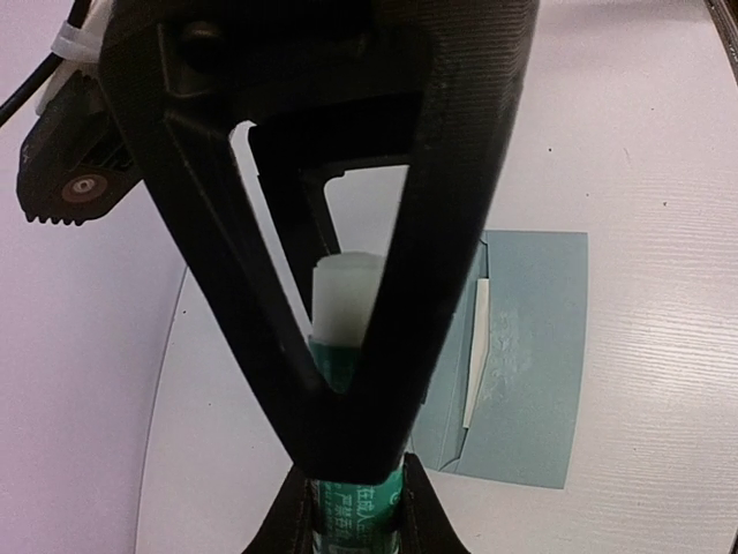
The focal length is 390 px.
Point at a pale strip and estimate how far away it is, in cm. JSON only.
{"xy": [477, 346], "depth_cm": 32.7}
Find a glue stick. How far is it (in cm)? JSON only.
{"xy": [346, 302], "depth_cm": 6.9}
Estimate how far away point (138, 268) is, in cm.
50.3
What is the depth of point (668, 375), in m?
0.242
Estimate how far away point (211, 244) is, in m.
0.058
